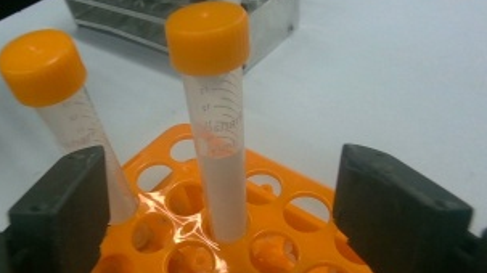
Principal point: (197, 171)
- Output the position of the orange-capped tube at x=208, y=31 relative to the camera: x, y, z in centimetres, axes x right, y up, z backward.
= [0.3, 3.3, -8.1]
